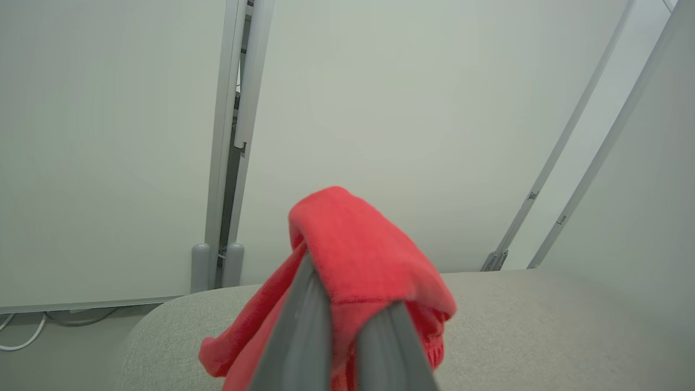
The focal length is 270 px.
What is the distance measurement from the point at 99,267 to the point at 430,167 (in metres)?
0.808

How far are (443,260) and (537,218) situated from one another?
1.182ft

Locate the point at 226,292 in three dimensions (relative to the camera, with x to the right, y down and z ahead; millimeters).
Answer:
(-182, 152, 404)

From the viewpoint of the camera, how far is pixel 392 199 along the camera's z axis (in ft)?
2.396

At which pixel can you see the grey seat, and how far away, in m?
(543, 326), 0.450 m

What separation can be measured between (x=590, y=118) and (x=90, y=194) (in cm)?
127.0

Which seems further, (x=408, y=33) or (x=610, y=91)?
(x=610, y=91)

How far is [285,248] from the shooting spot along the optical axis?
69.9cm

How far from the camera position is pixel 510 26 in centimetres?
59.1

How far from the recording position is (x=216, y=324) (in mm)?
335

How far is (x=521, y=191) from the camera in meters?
0.882

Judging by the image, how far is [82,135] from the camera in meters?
0.434

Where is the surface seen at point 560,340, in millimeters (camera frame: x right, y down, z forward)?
(358, 245, 422)

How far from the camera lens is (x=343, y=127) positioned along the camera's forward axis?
59.0 cm

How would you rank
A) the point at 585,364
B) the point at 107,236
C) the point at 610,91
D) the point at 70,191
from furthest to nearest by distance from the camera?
the point at 610,91 → the point at 107,236 → the point at 70,191 → the point at 585,364

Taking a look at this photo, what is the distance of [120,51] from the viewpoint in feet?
1.333

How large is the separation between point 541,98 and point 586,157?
25.2 centimetres
